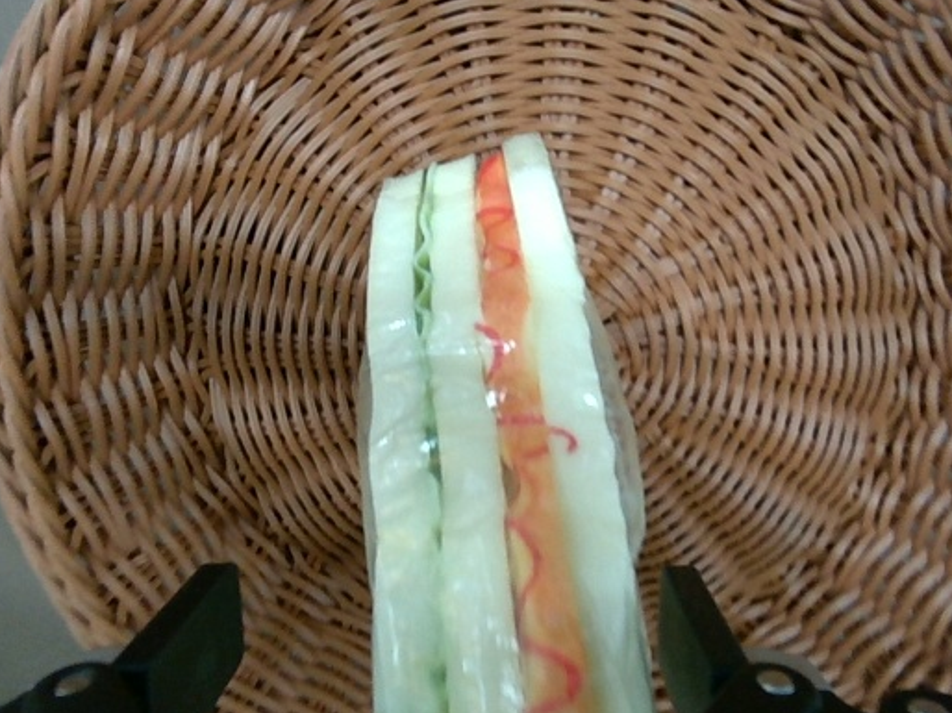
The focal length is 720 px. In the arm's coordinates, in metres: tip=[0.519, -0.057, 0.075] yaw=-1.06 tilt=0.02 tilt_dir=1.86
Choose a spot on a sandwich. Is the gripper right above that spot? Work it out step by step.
Sandwich: pixel (499, 487)
Where the gripper would land: (455, 578)
Gap right in the image ≈ 0.011 m
Gap up in the image ≈ 0.032 m
Image right, in the arm's axes = (cos(yaw), sin(yaw)) = (cos(-1.06), sin(-1.06)) = (0.489, -0.872)
Image up, in the arm's axes = (-sin(yaw), cos(yaw)) = (0.872, 0.489)
Move = gap right * image right + gap up * image up = 0.011 * (0.489, -0.872) + 0.032 * (0.872, 0.489) = (0.033, 0.006) m
Goal = tip + move = (0.519, -0.057) + (0.033, 0.006) = (0.552, -0.051) m
Distance to move = sqrt(0.033^2 + 0.006^2) = 0.034 m
Lined up (within 0.02 m)? 0.034 >= 0.02, so no
